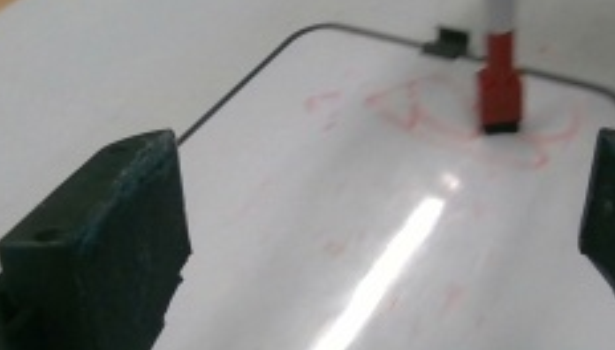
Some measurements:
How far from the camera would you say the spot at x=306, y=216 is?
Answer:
20.6 centimeters
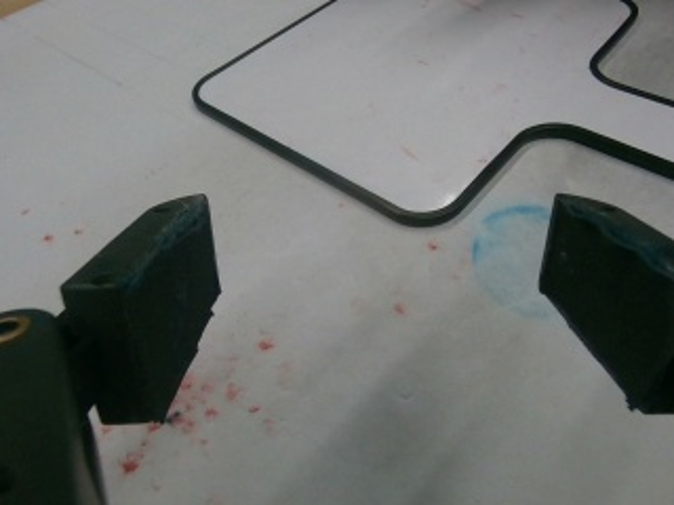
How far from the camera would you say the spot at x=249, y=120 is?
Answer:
22.1 centimeters
